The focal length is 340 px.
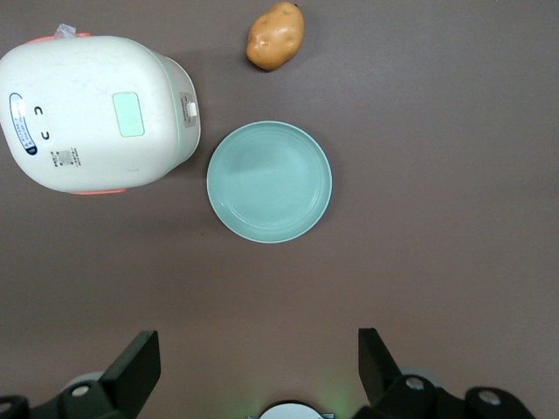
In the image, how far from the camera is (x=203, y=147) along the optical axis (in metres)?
0.538

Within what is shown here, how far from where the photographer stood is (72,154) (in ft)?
1.177

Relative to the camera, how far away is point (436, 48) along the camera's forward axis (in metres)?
0.493

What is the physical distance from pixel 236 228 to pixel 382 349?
1.499ft

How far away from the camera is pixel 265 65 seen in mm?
467

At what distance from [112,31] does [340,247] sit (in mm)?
489

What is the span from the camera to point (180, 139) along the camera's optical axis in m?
0.388

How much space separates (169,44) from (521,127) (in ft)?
1.827

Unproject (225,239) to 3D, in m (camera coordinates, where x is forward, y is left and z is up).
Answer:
(0.582, 0.099, -0.051)

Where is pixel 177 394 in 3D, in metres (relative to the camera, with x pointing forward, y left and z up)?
(0.681, 0.215, -0.378)

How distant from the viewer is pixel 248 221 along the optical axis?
22.26 inches

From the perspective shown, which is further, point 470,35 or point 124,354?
point 470,35

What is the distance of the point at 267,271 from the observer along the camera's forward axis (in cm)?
59.8

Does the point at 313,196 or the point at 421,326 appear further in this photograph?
the point at 421,326

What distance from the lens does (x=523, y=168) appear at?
0.542 meters

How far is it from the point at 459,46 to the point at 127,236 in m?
0.611

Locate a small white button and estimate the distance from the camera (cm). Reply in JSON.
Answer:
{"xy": [190, 108], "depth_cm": 44.2}

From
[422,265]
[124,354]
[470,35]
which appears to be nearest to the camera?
[124,354]
